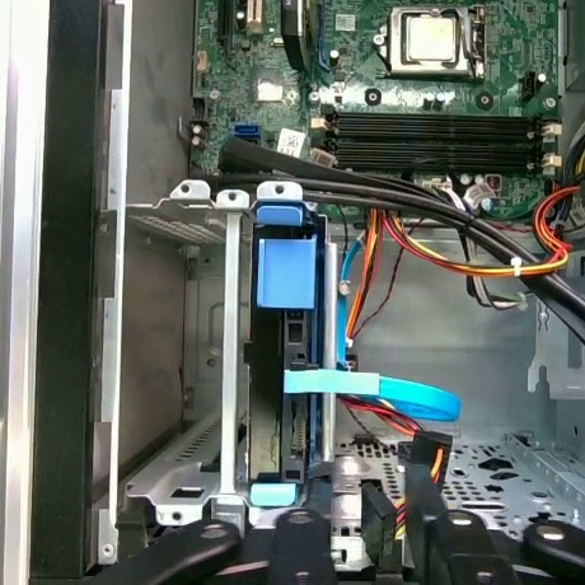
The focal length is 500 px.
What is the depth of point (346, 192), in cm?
26.7
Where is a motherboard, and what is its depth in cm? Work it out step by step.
Pixel: (421, 76)
Opposite edges: (193, 97), (557, 97)
Size in the image = 557 − 193 = 364 px
Physical size ≈ 24.5 cm
Depth = focal length × physical size / size in the image = 500 × 24.5 / 364 = 33.7 cm
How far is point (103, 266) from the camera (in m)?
0.181
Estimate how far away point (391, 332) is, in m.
0.352
